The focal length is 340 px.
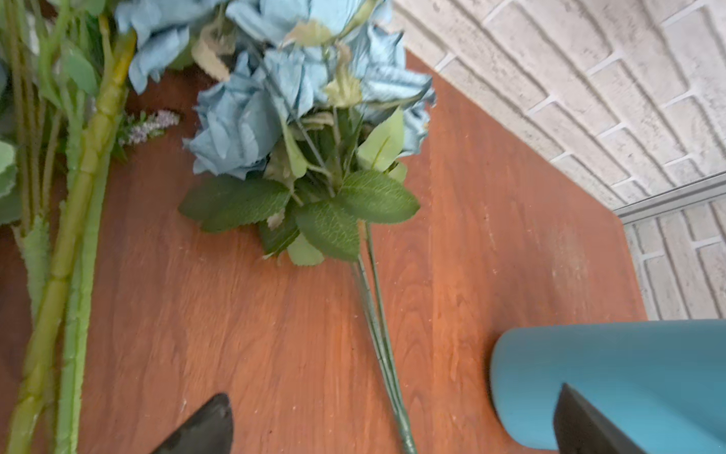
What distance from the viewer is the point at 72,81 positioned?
16.9cm

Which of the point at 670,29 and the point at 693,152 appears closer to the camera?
the point at 670,29

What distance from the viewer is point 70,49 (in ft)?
0.547

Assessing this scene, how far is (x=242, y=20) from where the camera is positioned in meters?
0.167

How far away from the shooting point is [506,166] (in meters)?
0.472

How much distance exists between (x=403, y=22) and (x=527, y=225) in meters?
0.300

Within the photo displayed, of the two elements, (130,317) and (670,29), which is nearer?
(130,317)

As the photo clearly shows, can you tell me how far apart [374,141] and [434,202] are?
0.145m

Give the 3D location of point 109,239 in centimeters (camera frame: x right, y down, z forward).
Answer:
(-13.2, 0.6, 19.5)

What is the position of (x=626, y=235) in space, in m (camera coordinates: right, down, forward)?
(0.613, 0.020, 0.739)

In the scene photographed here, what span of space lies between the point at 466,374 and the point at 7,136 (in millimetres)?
332

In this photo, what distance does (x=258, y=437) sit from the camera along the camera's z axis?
0.207 meters

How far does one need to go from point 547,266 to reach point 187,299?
0.435 meters

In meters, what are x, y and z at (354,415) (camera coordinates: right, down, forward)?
(-0.005, 0.120, 0.242)

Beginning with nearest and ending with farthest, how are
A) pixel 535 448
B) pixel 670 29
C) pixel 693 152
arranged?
pixel 535 448 → pixel 670 29 → pixel 693 152

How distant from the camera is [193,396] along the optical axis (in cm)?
19.6

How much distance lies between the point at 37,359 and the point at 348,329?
0.532 feet

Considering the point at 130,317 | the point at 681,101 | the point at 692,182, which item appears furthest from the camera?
the point at 692,182

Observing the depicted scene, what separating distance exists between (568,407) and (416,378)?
21.0 cm

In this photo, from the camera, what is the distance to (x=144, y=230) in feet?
0.673

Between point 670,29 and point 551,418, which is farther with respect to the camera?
point 670,29

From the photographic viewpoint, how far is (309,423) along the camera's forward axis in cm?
22.5

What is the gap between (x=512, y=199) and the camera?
0.455m
